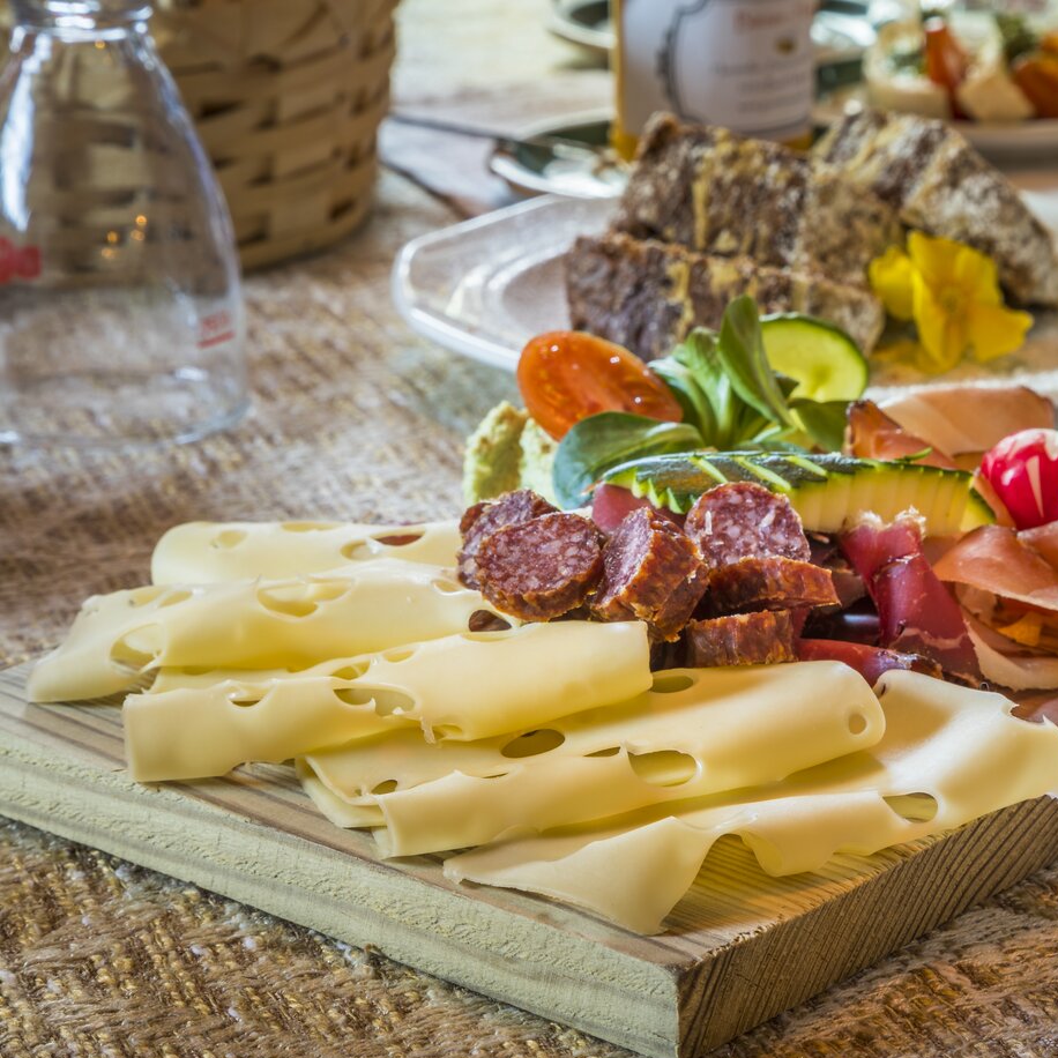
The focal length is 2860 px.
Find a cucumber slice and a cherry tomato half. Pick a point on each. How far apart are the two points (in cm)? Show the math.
Cucumber slice: pixel (813, 485), depth ≈ 60.9 cm
Cherry tomato half: pixel (588, 381), depth ≈ 68.4 cm
Gap across the image ≈ 5.8 cm
Depth gap = 68.4 - 60.9 = 7.5 cm
Straight-line distance = √(gap across the image² + depth gap²) = √(5.8² + 7.5²) = 9.5 cm
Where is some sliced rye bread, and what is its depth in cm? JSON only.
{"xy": [693, 292], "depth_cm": 84.0}
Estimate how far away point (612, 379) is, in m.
0.684
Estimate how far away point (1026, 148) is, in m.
1.182
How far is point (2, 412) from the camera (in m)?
0.826
